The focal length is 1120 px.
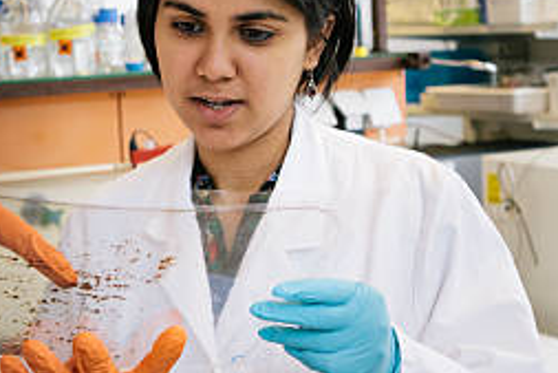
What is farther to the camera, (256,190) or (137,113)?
(137,113)

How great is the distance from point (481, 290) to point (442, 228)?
0.09 m

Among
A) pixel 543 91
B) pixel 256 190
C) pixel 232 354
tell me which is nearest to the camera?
pixel 232 354

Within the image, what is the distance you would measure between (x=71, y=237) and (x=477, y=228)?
56 centimetres

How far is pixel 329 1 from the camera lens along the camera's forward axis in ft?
4.79

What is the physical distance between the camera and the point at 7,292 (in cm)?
110

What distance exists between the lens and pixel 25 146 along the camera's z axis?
2.49 m

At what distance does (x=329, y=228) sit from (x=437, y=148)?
2182 mm

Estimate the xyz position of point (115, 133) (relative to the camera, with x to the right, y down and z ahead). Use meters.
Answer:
(-0.38, -0.12, 2.59)

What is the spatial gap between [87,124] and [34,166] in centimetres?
16

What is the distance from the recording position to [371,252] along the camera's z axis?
4.61ft

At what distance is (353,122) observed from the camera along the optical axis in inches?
105

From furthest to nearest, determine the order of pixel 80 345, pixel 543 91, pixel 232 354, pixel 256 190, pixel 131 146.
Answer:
pixel 543 91 > pixel 131 146 > pixel 256 190 > pixel 232 354 > pixel 80 345

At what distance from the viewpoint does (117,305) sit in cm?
111

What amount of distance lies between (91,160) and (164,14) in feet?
3.82

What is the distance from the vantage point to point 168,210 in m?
1.11

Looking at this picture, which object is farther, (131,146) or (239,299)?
(131,146)

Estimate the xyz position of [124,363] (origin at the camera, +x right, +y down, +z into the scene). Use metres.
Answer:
(-0.16, 0.18, 1.12)

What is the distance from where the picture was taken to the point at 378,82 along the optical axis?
109 inches

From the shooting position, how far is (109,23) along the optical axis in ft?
7.99

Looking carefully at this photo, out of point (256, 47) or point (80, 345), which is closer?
point (80, 345)

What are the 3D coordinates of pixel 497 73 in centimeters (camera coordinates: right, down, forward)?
(66, -34, 345)

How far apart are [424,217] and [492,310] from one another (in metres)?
0.14
